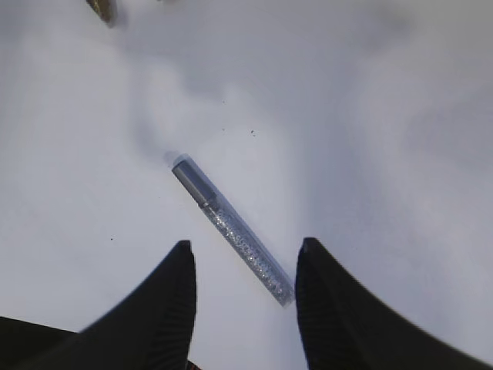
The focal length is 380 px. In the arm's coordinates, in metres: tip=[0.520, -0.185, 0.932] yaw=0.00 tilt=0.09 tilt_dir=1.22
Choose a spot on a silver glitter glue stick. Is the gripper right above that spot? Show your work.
Silver glitter glue stick: at (212, 204)
Where the gripper would land: (234, 139)
Error right in the picture ~ -0.015 m
Error up in the picture ~ -0.040 m
Picture right, in the arm's axes = (cos(yaw), sin(yaw)) = (cos(0.00), sin(0.00)) = (1.000, 0.000)
Picture up, in the arm's axes = (-sin(yaw), cos(yaw)) = (0.000, 1.000)
Move = error right * picture right + error up * picture up = -0.015 * (1.000, 0.000) + (-0.040) * (0.000, 1.000) = (-0.015, -0.040) m
Goal = tip + move = (0.520, -0.185) + (-0.015, -0.040) = (0.505, -0.225) m
Distance to move = sqrt((-0.015)**2 + (-0.040)**2) = 0.043 m
Lined up (within 0.02 m)? 0.043 >= 0.02, so no
